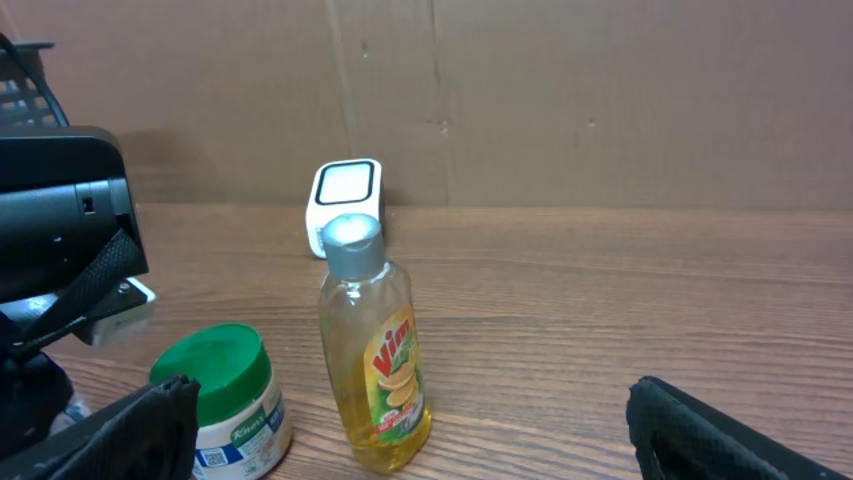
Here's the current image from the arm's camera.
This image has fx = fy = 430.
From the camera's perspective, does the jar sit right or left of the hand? left
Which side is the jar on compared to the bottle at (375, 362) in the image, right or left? left
